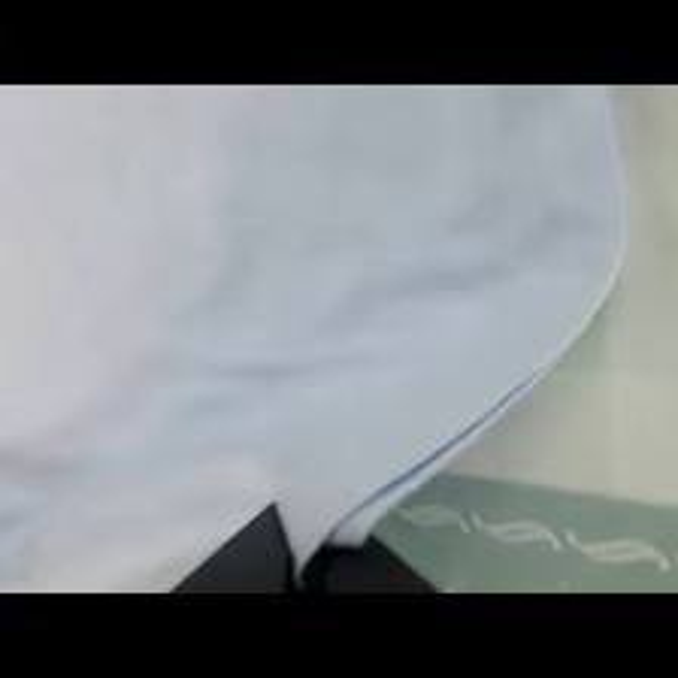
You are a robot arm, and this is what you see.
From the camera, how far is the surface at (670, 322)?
18.9 cm

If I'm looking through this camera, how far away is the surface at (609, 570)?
22.9 cm

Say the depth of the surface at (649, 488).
21.1 cm

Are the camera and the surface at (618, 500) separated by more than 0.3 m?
No

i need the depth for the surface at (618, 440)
21.0 cm

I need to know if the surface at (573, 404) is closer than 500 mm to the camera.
Yes

